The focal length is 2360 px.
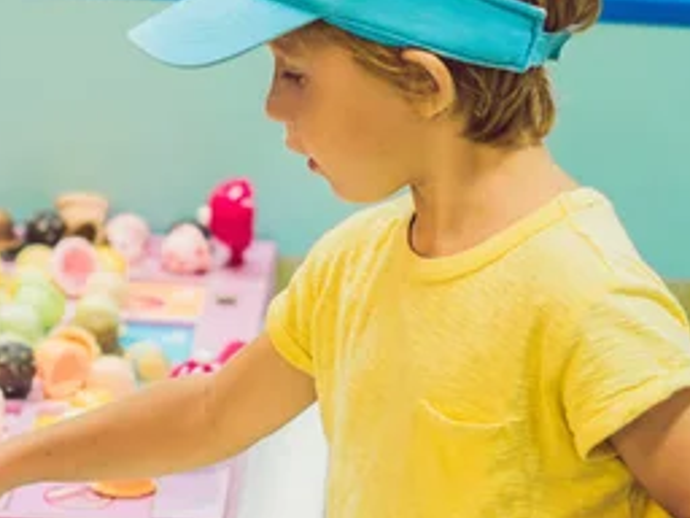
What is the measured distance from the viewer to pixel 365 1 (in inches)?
47.5

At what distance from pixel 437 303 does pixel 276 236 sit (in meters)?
0.81

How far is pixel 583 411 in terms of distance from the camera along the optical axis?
47.4 inches

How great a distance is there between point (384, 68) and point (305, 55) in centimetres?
4

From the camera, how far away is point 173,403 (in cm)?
144

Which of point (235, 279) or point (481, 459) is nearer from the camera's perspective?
point (481, 459)

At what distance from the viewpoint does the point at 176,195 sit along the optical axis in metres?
2.07

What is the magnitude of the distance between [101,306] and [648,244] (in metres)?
0.57

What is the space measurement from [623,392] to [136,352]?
2.02 ft

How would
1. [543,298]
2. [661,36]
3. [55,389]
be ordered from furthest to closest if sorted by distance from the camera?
[661,36] → [55,389] → [543,298]

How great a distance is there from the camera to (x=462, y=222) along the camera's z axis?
1.28 m

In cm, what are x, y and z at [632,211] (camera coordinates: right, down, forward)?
(25, -4, 209)

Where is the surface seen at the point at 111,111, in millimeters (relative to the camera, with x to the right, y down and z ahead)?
(-202, -128, 2050)

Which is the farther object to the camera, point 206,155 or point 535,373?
point 206,155

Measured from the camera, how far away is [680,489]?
119 centimetres

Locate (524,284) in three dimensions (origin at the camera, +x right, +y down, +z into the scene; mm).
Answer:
(93, 13, 1237)

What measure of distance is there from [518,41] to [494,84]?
4 cm

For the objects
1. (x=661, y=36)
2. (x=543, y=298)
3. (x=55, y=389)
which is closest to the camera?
(x=543, y=298)

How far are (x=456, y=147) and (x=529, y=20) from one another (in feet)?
0.31

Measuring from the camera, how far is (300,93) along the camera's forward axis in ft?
4.13

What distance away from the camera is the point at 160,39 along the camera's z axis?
4.13 feet

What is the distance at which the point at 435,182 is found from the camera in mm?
1287

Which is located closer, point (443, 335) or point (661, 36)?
point (443, 335)
